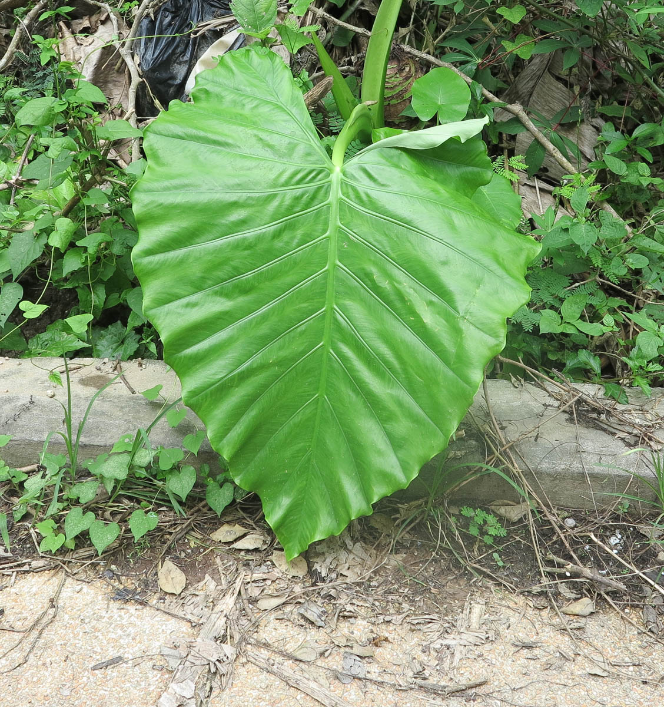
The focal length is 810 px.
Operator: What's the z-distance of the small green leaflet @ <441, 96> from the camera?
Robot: Maybe 1.15 m.
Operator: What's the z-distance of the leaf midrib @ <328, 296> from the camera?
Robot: Maybe 0.94 m.
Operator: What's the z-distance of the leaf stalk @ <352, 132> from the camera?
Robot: Maybe 1.07 m.
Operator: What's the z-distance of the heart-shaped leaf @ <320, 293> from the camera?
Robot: Maybe 0.94 m.
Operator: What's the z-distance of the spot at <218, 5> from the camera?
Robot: Maybe 1.62 m.
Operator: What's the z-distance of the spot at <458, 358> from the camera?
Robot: Maybe 0.91 m.
